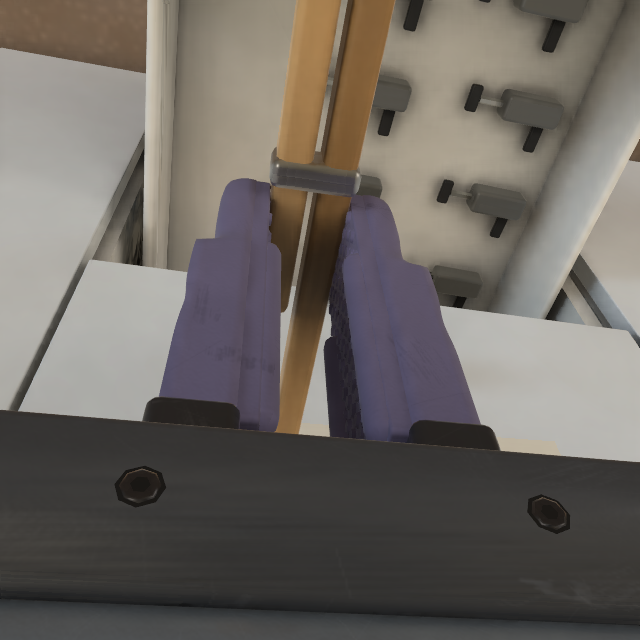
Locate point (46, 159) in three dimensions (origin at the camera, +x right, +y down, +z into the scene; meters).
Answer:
(-0.227, -0.133, 0.506)

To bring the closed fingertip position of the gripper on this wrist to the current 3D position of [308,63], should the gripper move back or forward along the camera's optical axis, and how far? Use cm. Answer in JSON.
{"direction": "back", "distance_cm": 3.4}

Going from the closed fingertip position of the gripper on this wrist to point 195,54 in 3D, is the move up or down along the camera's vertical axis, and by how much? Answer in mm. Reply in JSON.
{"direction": "up", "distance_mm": 190}

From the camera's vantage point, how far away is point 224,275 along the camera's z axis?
0.11 metres

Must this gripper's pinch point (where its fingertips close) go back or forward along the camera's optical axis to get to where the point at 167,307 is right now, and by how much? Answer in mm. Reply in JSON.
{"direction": "forward", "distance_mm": 232}

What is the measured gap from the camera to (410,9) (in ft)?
1.50

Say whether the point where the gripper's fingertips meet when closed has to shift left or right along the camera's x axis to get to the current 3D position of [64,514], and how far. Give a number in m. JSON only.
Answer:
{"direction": "left", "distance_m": 0.019}

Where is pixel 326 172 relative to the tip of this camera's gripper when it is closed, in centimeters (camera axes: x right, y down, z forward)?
(0.6, -1.1, -2.1)

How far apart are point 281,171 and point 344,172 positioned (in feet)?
0.04

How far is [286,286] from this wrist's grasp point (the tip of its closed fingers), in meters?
0.01

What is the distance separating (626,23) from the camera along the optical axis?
46.8cm

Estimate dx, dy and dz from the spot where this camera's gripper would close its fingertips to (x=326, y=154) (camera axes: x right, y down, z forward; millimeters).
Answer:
(6, -15, -21)

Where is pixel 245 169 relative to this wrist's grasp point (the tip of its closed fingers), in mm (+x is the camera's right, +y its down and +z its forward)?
(-62, -114, 392)

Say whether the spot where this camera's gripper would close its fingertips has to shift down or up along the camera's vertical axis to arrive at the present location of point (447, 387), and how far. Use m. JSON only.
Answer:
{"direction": "down", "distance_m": 0.031}

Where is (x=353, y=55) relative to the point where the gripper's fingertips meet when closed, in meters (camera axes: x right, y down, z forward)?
(0.011, -0.031, -0.034)

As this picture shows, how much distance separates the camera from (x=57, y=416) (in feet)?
0.21

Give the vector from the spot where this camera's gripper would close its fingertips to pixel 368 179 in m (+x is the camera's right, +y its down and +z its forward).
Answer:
(0.048, -0.104, 0.390)

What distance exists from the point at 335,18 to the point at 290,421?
0.358 ft

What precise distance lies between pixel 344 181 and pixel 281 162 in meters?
0.01

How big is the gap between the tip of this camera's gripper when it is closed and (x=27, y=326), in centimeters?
25.4
